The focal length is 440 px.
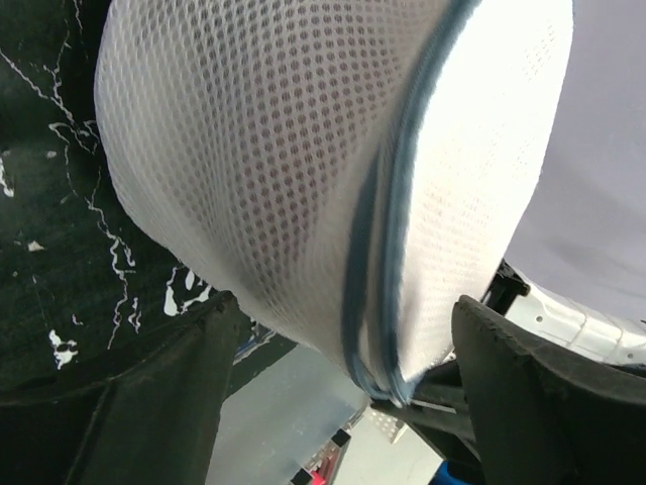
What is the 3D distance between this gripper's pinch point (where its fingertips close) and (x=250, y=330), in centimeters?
24.8

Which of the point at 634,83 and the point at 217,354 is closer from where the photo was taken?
the point at 217,354

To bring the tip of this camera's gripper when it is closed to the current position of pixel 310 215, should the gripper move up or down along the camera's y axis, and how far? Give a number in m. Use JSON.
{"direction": "up", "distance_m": 0.027}

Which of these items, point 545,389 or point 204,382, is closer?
point 545,389

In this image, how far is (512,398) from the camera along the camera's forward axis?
87mm

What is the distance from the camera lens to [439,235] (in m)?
0.139

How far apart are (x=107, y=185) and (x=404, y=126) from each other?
0.514 feet

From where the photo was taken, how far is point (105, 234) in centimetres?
22.1

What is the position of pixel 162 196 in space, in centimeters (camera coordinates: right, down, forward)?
(-5.4, -1.5, 15.1)

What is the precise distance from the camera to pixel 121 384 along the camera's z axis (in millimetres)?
74

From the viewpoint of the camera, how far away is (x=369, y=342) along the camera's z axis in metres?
0.132

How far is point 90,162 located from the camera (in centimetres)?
19.7

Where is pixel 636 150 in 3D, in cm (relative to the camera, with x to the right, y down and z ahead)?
(43.2, -12.8, 57.0)

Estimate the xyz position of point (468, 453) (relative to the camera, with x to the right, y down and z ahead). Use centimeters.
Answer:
(7.1, 10.2, 20.6)

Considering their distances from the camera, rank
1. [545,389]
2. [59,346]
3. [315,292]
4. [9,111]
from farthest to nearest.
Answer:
[59,346], [9,111], [315,292], [545,389]

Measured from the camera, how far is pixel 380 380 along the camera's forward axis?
5.69 inches

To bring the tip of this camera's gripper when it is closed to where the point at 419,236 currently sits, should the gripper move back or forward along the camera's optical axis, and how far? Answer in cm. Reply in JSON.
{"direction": "back", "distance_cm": 2.2}

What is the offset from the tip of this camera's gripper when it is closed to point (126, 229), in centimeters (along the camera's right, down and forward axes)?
(-10.7, -2.6, 8.1)

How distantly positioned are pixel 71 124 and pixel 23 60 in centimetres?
2.8

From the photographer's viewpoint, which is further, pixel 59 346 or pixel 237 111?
pixel 59 346

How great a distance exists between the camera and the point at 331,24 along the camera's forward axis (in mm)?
116

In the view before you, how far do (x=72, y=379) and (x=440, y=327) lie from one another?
0.122m

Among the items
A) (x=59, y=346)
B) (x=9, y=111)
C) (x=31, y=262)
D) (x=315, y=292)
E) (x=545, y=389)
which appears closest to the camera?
(x=545, y=389)

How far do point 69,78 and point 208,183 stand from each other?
0.279ft

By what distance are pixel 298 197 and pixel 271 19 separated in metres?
0.048

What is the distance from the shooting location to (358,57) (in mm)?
116

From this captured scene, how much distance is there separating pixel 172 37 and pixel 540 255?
0.724 metres
